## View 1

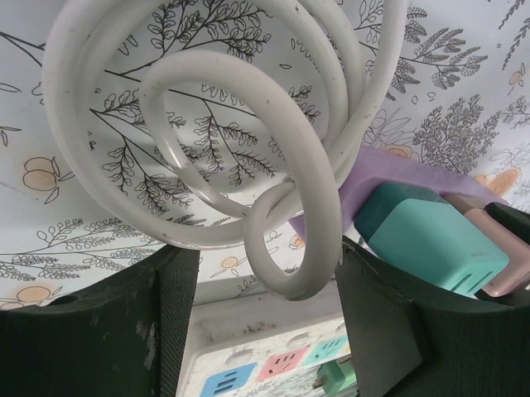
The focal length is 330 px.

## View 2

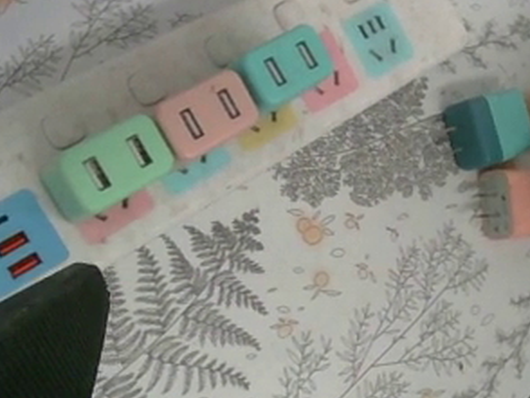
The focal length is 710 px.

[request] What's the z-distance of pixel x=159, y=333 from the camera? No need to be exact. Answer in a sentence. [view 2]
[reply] Judging by eye, pixel x=159, y=333 is 13 in from the camera.
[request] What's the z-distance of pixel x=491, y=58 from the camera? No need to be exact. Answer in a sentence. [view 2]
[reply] Along the camera's viewing axis, pixel x=491, y=58 is 18 in out.
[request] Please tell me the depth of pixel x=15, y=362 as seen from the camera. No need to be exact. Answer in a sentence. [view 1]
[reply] Relative to the camera, pixel x=15, y=362 sits at a depth of 2 in.
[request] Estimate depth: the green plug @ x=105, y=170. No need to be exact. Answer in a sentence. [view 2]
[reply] The green plug @ x=105, y=170 has a depth from the camera of 10 in.
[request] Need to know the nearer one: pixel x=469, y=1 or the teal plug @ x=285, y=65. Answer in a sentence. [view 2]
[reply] Of the two, pixel x=469, y=1 and the teal plug @ x=285, y=65, the one nearest the camera is the teal plug @ x=285, y=65.
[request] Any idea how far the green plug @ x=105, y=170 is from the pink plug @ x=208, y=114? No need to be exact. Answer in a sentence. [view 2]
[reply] The vector from the green plug @ x=105, y=170 to the pink plug @ x=208, y=114 has a length of 2 in.
